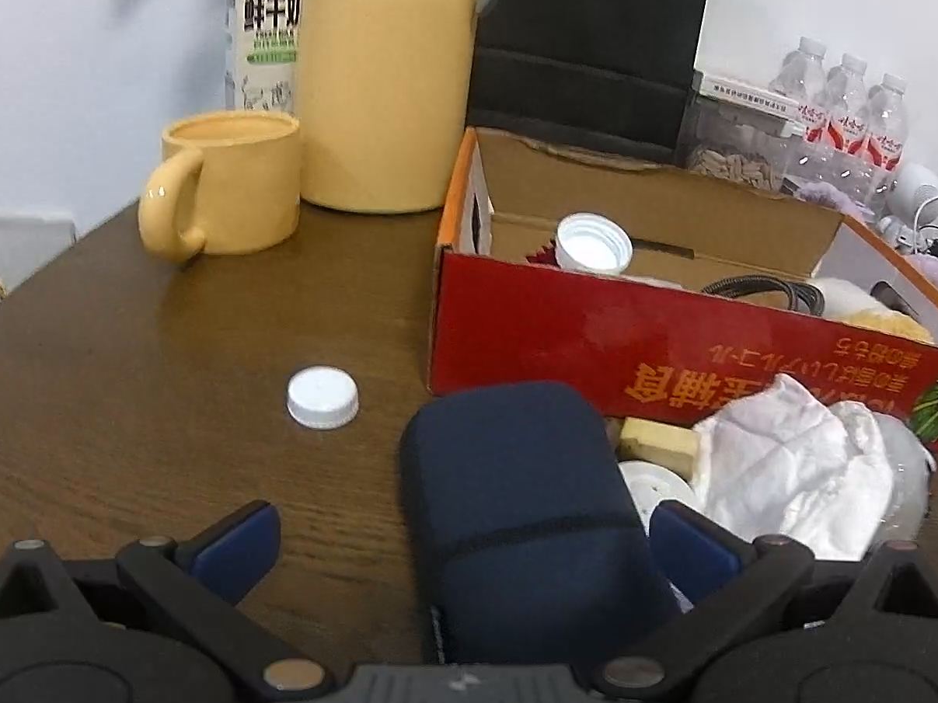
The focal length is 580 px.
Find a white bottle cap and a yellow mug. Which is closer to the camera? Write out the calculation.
White bottle cap: pixel (320, 395), depth ~ 23.1 cm
Yellow mug: pixel (225, 189), depth ~ 32.0 cm
Depths: 23.1 < 32.0
Answer: white bottle cap
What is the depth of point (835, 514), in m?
0.15
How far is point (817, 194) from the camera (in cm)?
44.0
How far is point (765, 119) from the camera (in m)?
0.45
